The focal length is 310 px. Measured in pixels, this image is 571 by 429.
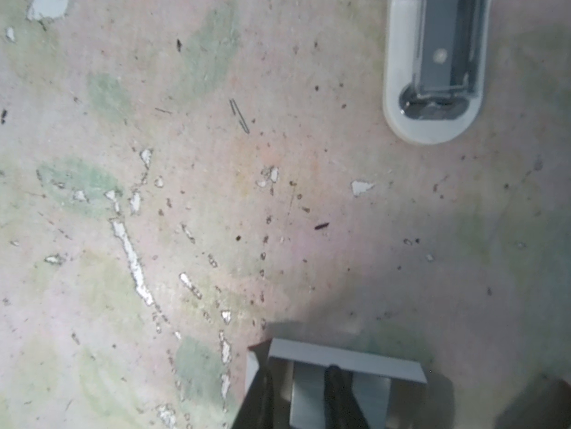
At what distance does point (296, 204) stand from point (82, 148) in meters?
0.083

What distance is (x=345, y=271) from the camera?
0.107 metres

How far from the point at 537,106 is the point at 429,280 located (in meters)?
0.060

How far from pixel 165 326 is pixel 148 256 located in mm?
25

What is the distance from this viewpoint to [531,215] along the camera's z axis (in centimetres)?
9.6

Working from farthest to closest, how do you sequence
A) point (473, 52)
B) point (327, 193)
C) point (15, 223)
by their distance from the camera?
1. point (15, 223)
2. point (327, 193)
3. point (473, 52)

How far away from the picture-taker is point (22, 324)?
13.1 cm

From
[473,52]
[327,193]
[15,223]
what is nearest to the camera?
[473,52]

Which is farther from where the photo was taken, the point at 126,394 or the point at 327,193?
the point at 126,394

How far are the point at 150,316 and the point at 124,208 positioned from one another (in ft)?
0.129

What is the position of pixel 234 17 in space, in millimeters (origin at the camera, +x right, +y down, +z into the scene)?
(-17, -62, 104)

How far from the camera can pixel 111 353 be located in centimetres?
12.5

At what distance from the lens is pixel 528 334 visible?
100 mm

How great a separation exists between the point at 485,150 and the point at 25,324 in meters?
0.182

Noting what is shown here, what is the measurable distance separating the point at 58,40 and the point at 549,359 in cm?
19.8

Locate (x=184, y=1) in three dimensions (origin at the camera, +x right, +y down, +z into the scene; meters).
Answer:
(-0.034, -0.068, 0.106)

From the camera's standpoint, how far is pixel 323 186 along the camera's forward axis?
4.14 inches

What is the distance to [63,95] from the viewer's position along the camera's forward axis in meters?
0.117

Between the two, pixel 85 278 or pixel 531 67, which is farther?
pixel 85 278

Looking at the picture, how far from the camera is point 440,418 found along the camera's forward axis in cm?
10.7

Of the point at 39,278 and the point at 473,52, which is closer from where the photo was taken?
the point at 473,52

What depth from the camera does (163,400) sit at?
124mm

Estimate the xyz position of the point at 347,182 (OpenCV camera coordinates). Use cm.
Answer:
(2.1, -1.0, 10.4)
